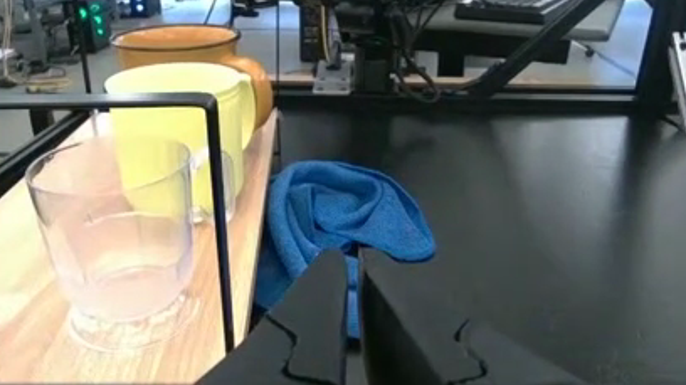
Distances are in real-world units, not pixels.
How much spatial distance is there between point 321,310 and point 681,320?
13.90 inches

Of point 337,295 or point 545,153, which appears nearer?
point 337,295

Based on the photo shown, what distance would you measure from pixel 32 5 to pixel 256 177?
3.997 meters

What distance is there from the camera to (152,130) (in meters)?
0.314

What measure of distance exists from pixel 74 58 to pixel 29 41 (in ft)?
1.078

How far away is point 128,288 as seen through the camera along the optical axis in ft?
0.791

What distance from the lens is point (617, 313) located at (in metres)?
0.356

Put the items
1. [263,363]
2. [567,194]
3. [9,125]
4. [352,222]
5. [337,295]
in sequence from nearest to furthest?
[263,363], [337,295], [352,222], [567,194], [9,125]

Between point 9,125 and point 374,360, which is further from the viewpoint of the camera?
point 9,125

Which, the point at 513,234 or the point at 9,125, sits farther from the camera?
the point at 9,125

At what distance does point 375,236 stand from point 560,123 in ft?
1.219

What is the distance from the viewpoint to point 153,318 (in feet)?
0.849

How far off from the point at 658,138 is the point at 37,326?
64.3 cm

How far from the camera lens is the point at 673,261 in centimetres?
41.0

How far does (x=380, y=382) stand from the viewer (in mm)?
87

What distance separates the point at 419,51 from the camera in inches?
40.29

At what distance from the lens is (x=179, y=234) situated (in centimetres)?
24.7

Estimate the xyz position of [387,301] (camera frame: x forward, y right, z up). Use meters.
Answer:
(0.082, 0.006, -0.016)

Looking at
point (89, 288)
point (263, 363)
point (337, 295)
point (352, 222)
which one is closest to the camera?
point (263, 363)

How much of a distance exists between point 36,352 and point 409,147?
0.435m

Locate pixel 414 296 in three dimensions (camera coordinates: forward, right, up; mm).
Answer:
(82, 10, -16)

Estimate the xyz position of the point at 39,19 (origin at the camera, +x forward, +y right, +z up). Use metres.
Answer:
(3.635, -2.136, 1.219)

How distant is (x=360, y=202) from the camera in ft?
1.501
